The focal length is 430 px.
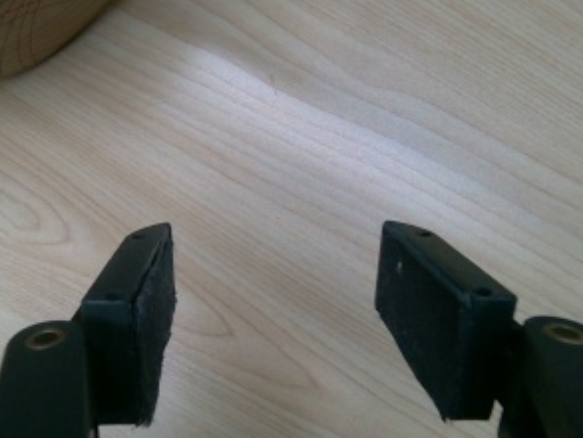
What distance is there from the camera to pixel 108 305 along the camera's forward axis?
66mm

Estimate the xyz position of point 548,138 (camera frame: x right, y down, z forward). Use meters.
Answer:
(0.112, -0.035, 0.204)

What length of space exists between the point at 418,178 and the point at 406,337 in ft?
0.369

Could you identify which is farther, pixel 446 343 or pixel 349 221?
pixel 349 221

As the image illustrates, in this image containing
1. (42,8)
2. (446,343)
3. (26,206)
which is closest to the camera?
(446,343)

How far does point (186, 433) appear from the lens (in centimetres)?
16.3

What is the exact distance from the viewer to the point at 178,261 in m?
0.172

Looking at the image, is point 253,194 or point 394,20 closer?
point 253,194

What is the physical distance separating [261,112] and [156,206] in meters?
0.060

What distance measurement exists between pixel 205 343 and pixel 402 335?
9.7cm

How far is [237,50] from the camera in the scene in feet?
0.618

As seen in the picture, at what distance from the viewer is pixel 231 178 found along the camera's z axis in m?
0.180

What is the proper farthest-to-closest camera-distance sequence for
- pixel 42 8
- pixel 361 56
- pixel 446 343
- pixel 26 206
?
pixel 361 56 > pixel 26 206 > pixel 42 8 > pixel 446 343

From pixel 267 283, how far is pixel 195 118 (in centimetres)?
7.6

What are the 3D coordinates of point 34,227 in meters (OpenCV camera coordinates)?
(-0.104, 0.004, 0.165)

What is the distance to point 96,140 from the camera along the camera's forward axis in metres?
0.173

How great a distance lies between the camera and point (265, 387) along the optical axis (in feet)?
0.559

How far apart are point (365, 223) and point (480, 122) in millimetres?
70

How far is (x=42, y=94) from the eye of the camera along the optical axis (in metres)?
0.173

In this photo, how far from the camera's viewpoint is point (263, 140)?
7.25 inches

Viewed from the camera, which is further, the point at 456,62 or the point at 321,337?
the point at 456,62

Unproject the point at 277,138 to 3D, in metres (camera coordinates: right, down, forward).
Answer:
(-0.006, -0.034, 0.185)

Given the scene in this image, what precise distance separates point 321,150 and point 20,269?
133 mm
